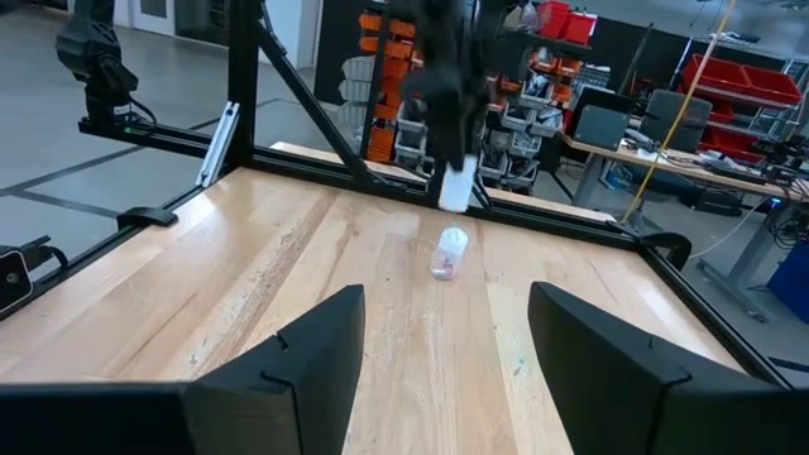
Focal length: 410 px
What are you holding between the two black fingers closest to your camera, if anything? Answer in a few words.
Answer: Nothing, they're empty.
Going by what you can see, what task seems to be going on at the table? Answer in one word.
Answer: Manipulation
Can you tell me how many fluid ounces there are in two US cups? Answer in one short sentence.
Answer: There are 16 US fluid ounces in two US cups.
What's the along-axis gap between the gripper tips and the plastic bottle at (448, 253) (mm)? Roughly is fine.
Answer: 371 millimetres in the pointing direction.
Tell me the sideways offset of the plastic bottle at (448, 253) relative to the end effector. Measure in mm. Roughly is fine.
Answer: Maybe 39 millimetres right.
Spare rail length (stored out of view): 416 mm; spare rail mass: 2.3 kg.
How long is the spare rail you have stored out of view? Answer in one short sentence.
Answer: The spare rail is 416 mm long.
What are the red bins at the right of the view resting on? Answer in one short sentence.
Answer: The red bins are on a wire shelving rack.
